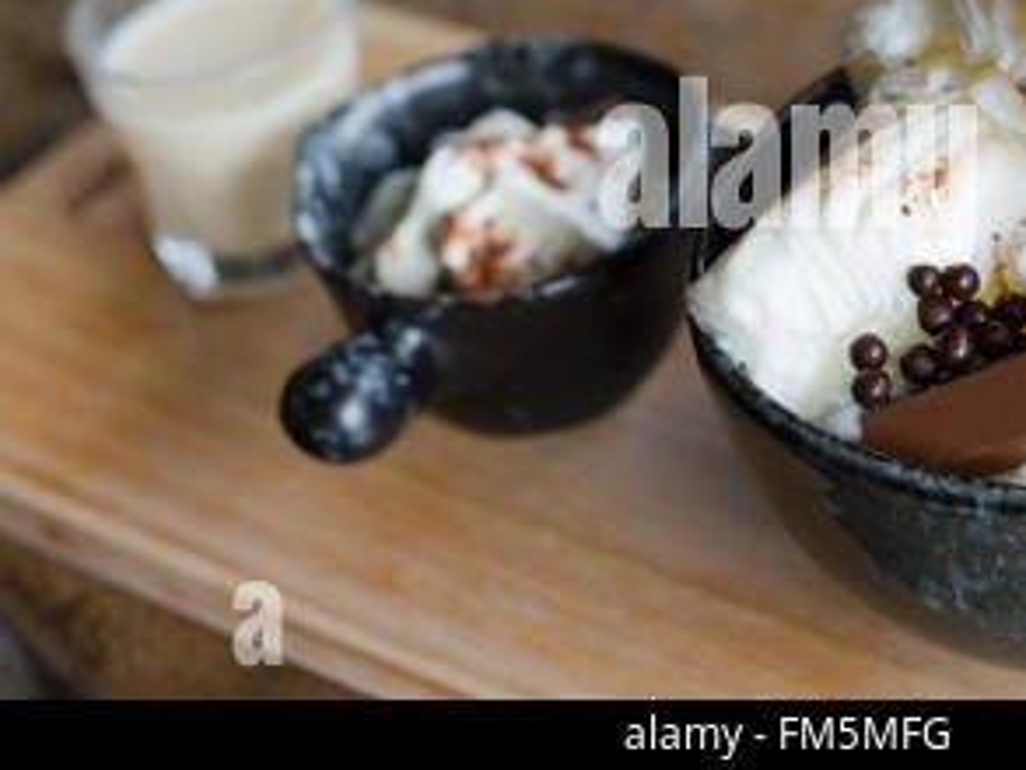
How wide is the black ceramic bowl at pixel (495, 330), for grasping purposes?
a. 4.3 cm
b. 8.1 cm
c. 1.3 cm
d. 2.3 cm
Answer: b.
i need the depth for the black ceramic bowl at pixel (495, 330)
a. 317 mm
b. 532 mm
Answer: b.
